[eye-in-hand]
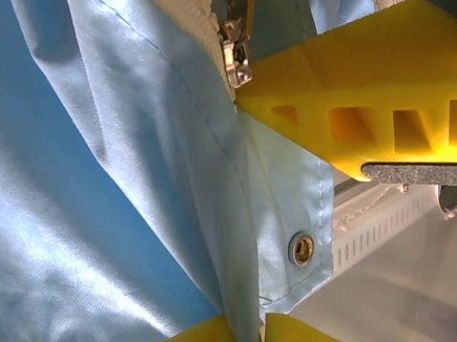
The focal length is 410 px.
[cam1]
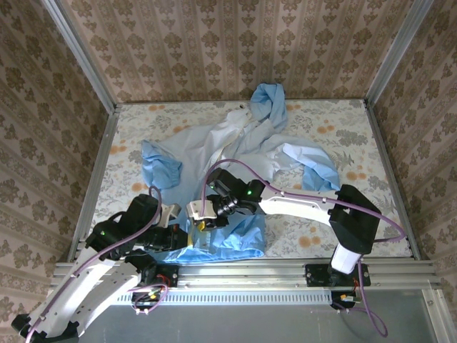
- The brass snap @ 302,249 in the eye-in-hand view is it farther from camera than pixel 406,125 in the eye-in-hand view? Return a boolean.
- True
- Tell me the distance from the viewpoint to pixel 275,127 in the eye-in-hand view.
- Roughly 96 millimetres
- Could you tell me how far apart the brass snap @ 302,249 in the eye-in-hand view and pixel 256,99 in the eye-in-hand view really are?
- Roughly 57 millimetres
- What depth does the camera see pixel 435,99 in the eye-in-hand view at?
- Roughly 78 millimetres
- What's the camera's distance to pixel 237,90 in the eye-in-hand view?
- Roughly 99 millimetres
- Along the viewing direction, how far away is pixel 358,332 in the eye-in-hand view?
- Roughly 414 millimetres
